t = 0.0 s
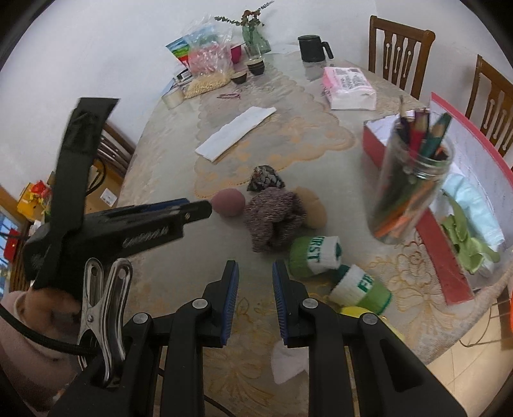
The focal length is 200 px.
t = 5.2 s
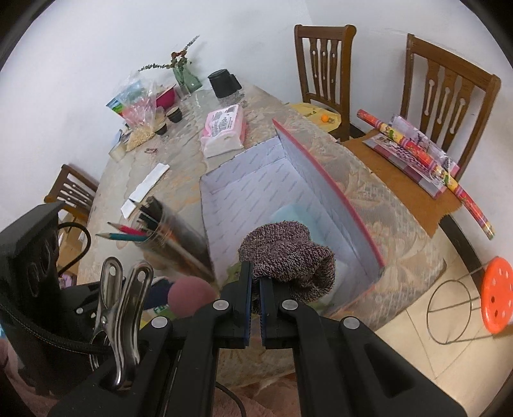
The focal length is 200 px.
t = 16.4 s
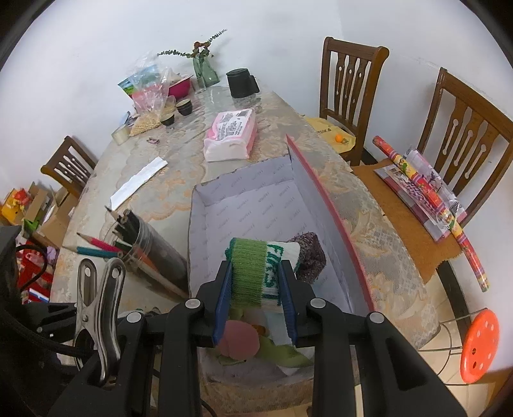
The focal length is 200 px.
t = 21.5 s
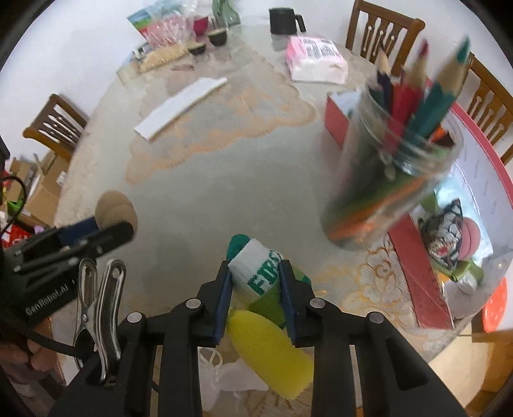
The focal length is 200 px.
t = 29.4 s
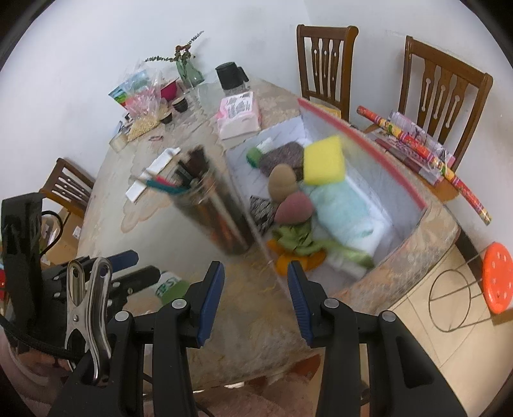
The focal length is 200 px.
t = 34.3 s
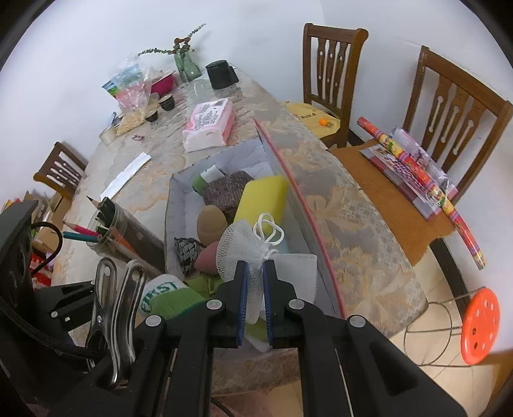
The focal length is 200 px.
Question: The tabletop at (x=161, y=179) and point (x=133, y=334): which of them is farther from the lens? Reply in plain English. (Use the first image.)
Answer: The tabletop at (x=161, y=179) is the more distant one.

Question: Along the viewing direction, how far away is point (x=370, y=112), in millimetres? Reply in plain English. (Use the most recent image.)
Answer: About 895 millimetres from the camera.

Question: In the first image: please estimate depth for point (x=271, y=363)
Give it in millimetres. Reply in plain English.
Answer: Roughly 150 millimetres.

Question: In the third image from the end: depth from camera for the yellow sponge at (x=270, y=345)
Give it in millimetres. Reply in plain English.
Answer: About 91 millimetres.

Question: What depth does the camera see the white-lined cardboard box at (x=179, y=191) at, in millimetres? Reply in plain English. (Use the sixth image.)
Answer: I'd say 321 millimetres.

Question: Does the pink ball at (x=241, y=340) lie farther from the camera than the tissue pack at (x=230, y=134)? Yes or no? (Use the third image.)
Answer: no

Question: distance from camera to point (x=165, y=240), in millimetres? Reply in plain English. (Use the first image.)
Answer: About 119 millimetres.

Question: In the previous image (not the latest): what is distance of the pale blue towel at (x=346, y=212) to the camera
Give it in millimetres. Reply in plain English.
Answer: The depth is 212 millimetres.

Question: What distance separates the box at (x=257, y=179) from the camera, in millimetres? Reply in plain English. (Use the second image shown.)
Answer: 355 millimetres from the camera.

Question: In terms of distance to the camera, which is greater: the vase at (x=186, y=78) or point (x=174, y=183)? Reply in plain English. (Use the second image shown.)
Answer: The vase at (x=186, y=78), it's more distant.

